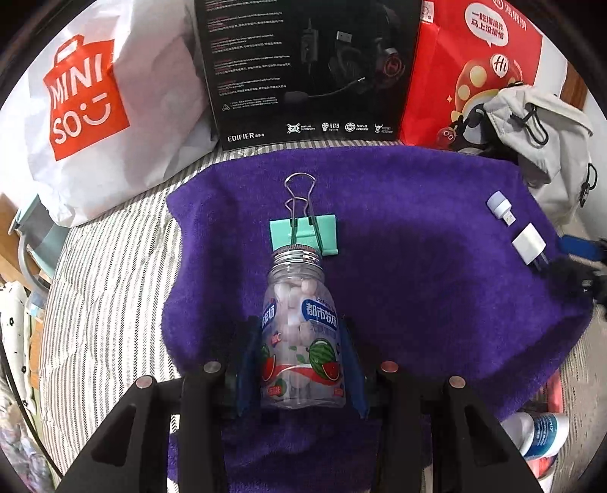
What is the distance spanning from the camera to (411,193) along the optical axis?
0.596ft

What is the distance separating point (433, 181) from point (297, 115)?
15.0 centimetres

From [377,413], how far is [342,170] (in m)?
0.164

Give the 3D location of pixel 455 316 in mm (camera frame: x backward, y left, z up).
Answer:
(-127, -103, -35)

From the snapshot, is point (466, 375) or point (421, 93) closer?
point (466, 375)

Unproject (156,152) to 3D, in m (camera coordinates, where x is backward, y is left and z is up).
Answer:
(-0.166, 0.131, 0.101)

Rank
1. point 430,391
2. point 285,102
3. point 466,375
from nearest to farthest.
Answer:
point 430,391
point 466,375
point 285,102

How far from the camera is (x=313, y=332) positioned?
0.093 meters

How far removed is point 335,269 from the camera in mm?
146

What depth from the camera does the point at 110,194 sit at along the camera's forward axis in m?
0.164

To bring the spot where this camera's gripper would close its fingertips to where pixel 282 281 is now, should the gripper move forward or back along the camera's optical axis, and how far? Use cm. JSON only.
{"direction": "back", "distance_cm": 2.1}

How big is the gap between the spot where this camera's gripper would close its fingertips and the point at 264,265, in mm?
43

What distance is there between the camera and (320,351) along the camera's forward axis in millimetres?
89

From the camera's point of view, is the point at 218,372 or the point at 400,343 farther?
the point at 400,343

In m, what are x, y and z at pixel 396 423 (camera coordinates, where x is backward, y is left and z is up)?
(-0.050, -0.027, -0.046)

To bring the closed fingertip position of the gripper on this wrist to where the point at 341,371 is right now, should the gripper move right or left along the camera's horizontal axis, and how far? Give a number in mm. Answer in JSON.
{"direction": "right", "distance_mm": 18}

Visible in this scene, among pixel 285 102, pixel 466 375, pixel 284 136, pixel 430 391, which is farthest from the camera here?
pixel 284 136

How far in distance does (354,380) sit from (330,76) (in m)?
0.243

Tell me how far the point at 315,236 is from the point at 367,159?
8.5 centimetres

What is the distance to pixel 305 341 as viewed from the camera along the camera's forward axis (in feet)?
0.296

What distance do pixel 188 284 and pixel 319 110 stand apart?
0.684 feet

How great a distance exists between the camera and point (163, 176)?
0.617 ft

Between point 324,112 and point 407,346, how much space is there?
22.6cm

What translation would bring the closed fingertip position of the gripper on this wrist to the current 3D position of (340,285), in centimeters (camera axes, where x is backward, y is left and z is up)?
(-1.0, -2.5, 2.1)

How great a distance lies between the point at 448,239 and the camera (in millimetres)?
158

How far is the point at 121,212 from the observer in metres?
0.194

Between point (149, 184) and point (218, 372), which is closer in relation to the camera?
point (218, 372)
